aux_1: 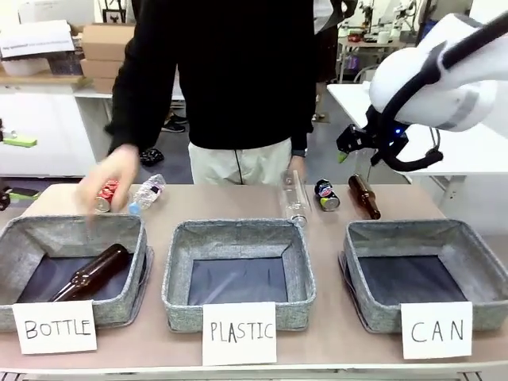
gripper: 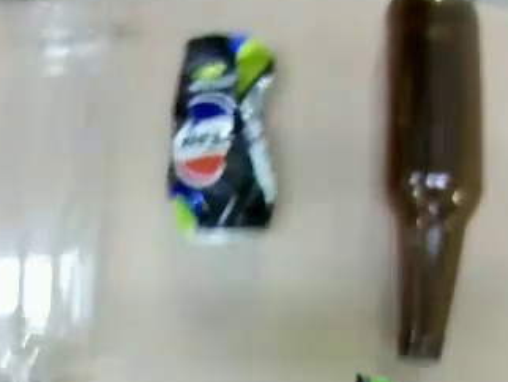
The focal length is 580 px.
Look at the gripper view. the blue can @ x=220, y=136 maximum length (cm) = 10.6
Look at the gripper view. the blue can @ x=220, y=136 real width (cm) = 5.0
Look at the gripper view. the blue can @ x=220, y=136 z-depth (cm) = 28.3
